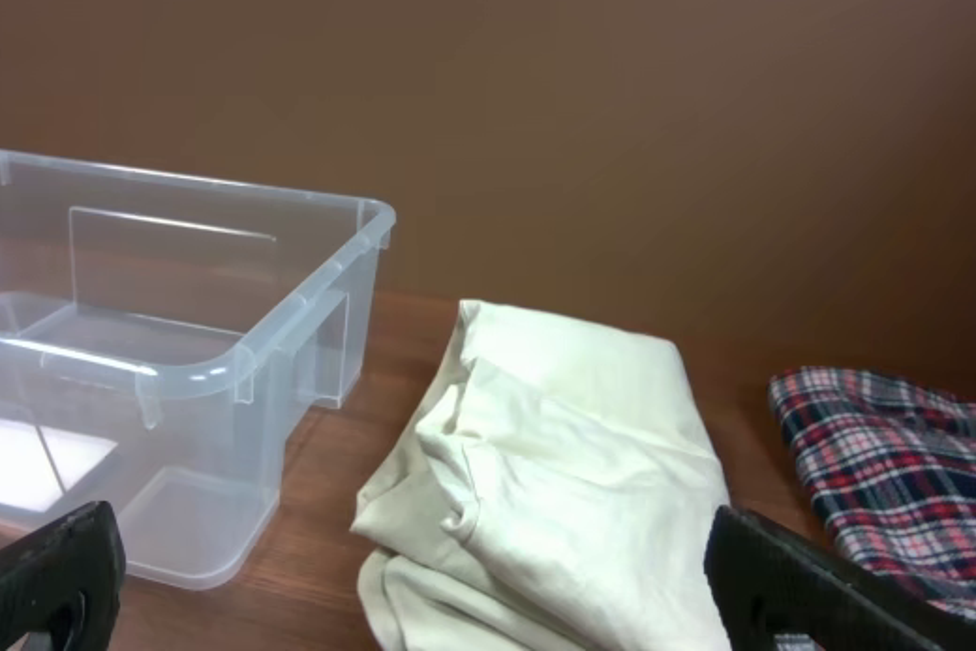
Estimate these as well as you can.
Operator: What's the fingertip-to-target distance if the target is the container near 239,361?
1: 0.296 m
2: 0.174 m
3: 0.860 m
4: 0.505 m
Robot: 2
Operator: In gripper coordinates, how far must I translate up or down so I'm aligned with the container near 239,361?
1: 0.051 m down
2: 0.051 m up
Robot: 1
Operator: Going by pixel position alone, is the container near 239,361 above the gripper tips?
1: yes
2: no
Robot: 1
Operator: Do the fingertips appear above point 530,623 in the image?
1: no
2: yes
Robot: 2
